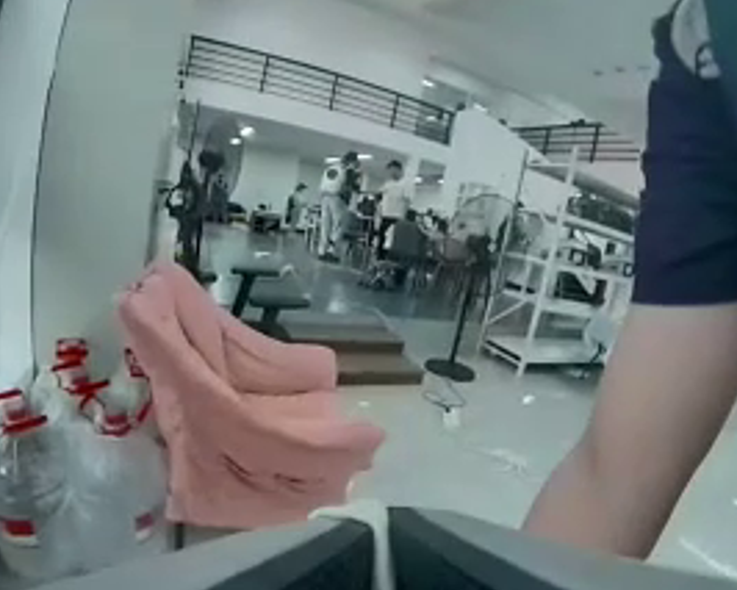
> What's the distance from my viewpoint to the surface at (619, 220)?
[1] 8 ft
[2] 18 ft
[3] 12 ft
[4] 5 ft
3
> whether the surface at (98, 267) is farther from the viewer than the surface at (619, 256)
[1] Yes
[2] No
2
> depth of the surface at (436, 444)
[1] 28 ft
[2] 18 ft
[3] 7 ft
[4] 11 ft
3
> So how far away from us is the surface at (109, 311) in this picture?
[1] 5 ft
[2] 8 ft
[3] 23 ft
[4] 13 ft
1
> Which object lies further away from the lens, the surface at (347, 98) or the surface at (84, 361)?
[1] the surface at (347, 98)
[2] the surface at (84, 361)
1
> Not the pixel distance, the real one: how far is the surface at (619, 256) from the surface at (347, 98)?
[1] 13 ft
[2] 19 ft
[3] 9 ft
1
